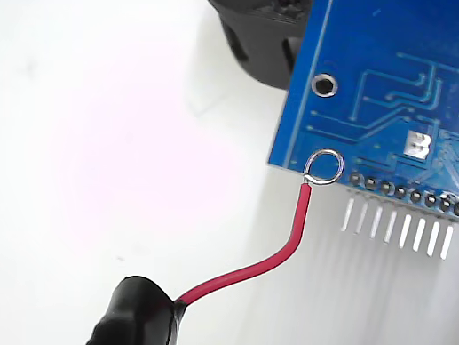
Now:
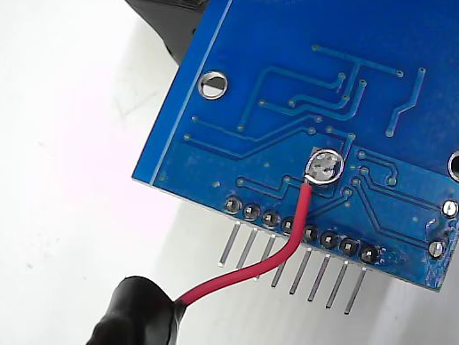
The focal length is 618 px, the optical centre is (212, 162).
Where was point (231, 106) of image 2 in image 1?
[342, 101]
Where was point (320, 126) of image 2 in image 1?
[412, 115]
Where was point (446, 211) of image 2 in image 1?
out of view
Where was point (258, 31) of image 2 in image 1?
[355, 41]
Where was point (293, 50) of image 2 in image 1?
[384, 56]
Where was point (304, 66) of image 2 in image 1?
[395, 68]
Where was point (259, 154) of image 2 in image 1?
[370, 138]
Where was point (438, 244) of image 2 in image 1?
out of view
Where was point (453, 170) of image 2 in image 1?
out of view
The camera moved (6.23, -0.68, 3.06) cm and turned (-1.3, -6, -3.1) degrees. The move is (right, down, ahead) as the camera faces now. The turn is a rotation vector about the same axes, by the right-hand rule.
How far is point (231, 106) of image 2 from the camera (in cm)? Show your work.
Match in image 1: (342, 101)
Lens distortion: small
Without the rotation = (342, 101) rotated by (1.3, 6, 3.1) degrees = (415, 94)
Shift in x = 415 - 231 = 184 px
Pixels from centre = 415 - 212 = 203 px
Depth = (focal length * move right - pixels from centre * move ahead) / shift = (618 * 6.23 - 203 * 3.06) / 184 = (3850.14 - 621.18) / 184 = 3228.96 / 184 = 17.5 cm
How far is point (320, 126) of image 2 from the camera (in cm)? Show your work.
Match in image 1: (412, 115)
Lens distortion: too large to triangulate
Estimated depth ≈ 16.3 cm
